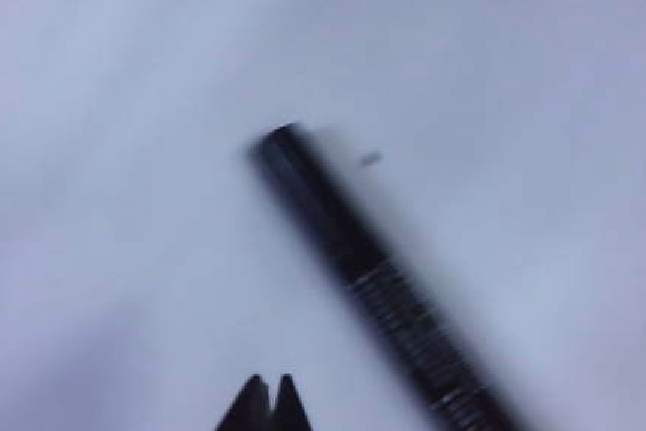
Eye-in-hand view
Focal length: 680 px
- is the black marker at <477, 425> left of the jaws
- No.
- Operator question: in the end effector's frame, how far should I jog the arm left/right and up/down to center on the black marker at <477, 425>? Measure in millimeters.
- Right 40 mm / down 62 mm.
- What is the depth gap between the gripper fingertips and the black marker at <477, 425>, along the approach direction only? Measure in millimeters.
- 37 mm.
